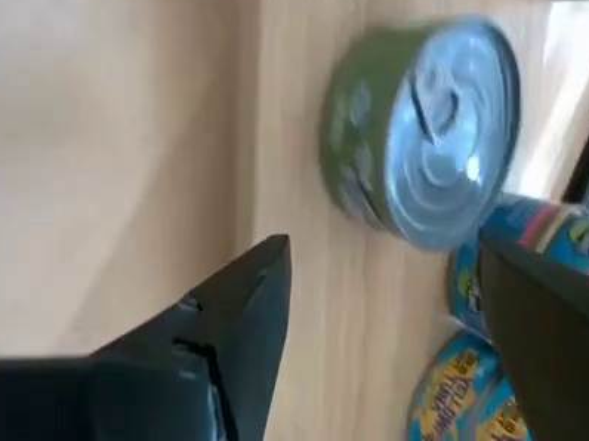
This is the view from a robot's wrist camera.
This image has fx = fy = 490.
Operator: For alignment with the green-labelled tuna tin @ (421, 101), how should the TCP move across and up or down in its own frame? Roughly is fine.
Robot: 2 centimeters to the right, 2 centimeters up
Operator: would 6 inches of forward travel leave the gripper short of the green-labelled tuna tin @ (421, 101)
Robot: no
